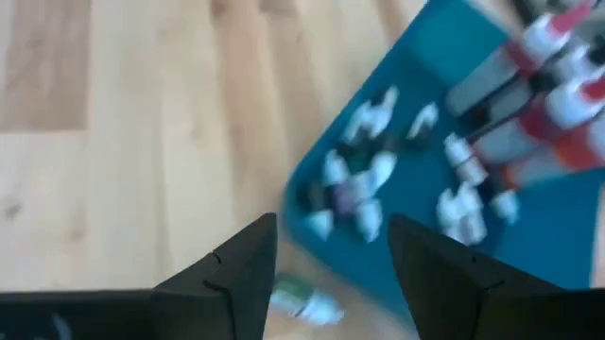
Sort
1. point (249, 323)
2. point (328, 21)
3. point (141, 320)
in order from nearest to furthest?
point (141, 320)
point (249, 323)
point (328, 21)

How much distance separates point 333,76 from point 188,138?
0.14 m

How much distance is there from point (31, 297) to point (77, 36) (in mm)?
251

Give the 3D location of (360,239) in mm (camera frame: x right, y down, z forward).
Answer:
(42, 49, 222)

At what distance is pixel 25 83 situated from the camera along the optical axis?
0.20 meters

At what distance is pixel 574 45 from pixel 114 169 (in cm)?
33.8

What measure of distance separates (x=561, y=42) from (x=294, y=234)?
237 mm

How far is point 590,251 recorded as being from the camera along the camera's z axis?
0.20 meters

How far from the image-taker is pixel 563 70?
0.747ft

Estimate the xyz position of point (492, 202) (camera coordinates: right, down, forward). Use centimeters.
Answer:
(16.5, 2.7, 26.6)

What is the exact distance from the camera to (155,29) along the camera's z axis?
240 mm

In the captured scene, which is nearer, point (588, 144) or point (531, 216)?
point (588, 144)

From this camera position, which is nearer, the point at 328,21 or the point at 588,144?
the point at 588,144

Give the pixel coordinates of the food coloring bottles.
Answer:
[364, 193]

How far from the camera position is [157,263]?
0.593ft

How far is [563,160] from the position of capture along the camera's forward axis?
0.23m

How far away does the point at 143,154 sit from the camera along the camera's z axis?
20.2 cm

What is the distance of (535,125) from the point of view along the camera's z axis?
0.715 feet
